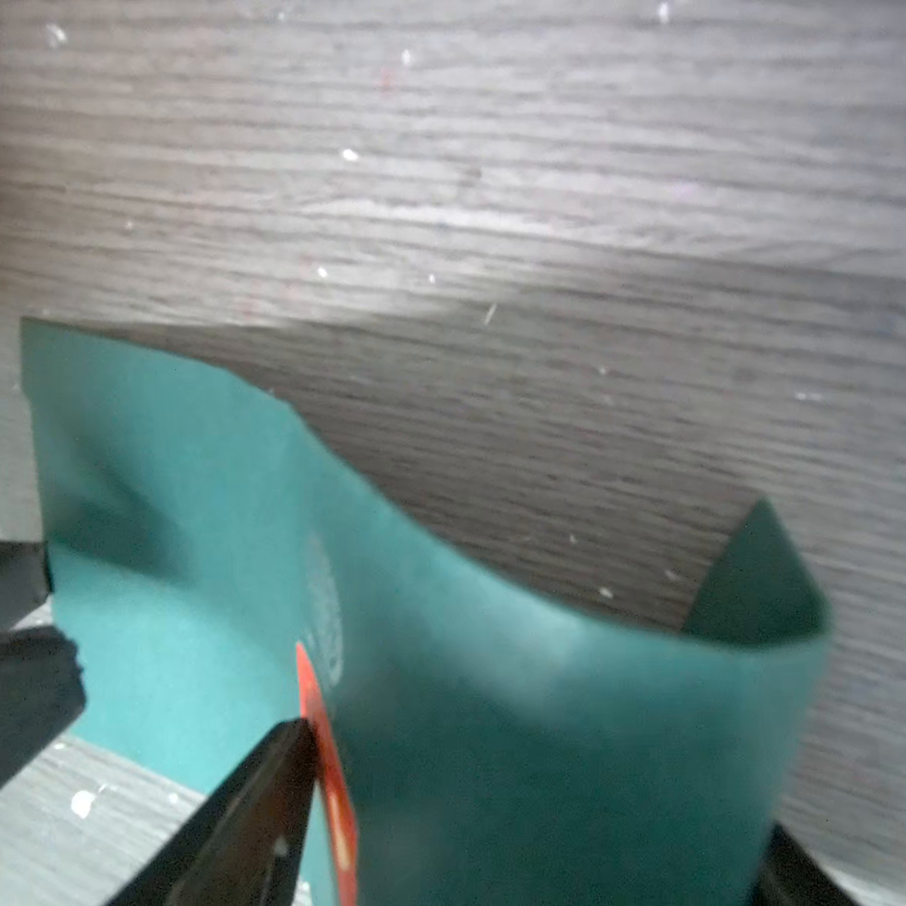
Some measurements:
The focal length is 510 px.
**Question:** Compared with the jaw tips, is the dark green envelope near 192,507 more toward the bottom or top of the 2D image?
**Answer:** top

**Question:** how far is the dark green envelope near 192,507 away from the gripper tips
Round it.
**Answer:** 3 inches

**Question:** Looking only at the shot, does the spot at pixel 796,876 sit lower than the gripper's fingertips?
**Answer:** yes

